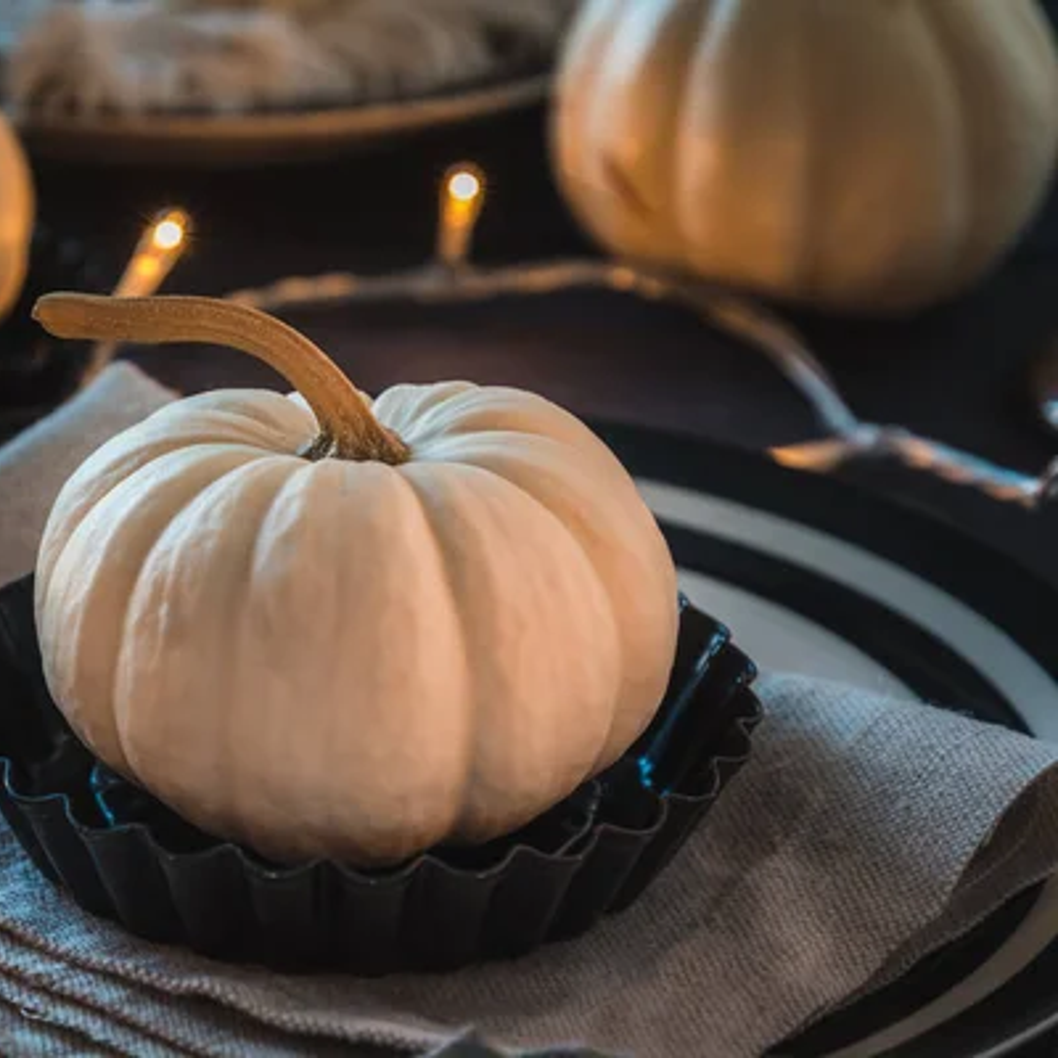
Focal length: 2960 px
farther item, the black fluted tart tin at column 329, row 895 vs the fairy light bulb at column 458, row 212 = The fairy light bulb
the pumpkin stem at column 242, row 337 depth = 38 cm
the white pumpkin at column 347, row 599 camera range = 36 cm
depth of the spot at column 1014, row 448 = 54 cm
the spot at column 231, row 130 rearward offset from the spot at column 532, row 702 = 24 cm
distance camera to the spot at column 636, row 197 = 59 cm
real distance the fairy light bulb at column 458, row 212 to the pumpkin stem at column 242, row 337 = 22 cm
